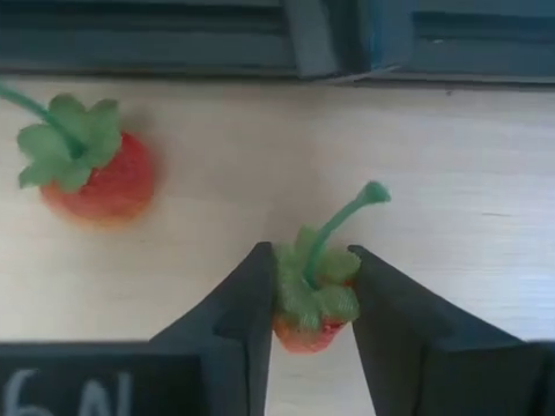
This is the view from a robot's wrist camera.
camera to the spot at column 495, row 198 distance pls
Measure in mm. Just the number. 100
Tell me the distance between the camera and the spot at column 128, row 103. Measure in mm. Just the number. 91
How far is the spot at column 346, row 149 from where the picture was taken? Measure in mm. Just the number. 94
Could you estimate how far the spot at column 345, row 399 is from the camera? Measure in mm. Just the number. 110
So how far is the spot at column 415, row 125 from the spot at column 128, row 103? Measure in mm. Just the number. 71
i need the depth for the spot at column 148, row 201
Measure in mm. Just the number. 94
